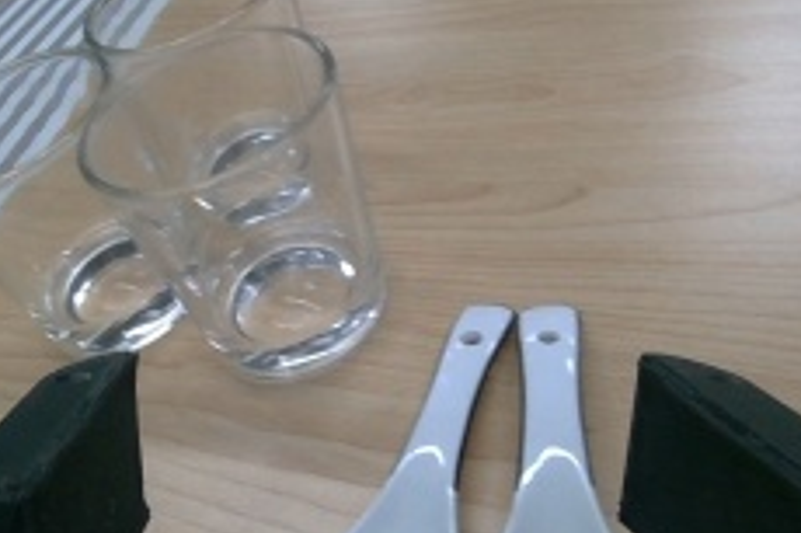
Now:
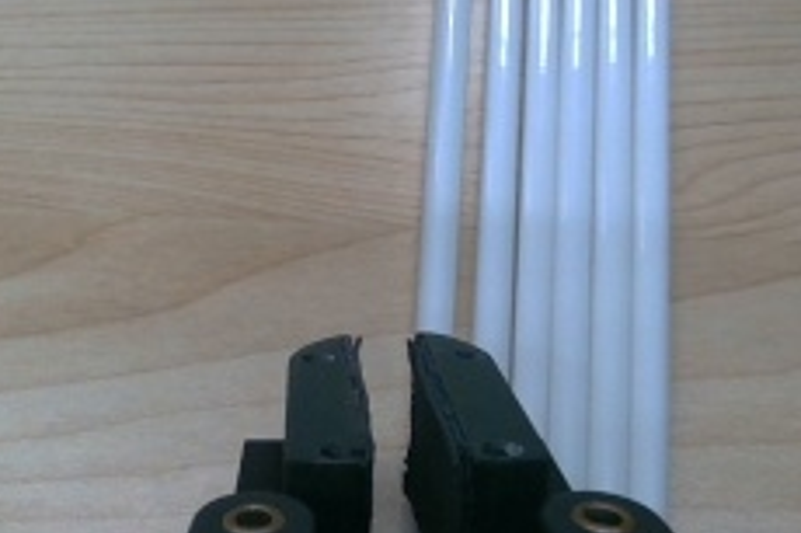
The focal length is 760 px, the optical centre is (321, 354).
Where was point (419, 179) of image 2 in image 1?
out of view
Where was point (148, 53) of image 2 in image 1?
[787, 307]
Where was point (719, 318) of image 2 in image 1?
out of view
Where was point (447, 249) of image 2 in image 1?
out of view
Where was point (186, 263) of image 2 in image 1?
out of view
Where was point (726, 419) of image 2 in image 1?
out of view
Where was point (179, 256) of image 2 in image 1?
out of view
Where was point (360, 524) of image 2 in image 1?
on the gripper
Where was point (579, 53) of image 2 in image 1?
out of view
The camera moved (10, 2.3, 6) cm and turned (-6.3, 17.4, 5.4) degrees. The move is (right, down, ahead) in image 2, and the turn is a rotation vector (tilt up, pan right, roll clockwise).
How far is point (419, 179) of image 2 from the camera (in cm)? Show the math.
Same point in image 1: out of view, so can't triangulate
Depth ≈ 15.0 cm
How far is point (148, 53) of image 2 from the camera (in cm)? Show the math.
Same point in image 1: (787, 307)
Lens distortion: small
Without the rotation = (787, 307) rotated by (6.3, -17.4, -5.4) degrees = (507, 204)
Disparity in x = 507 - 148 = 359 px
Pixels from centre = 507 - 321 = 186 px
Depth = (focal length × move right - pixels from centre × move ahead) / disparity = (760 × 10 - 186 × 6) / 359 = (7600 - 1116) / 359 = 6484 / 359 = 18.1 cm
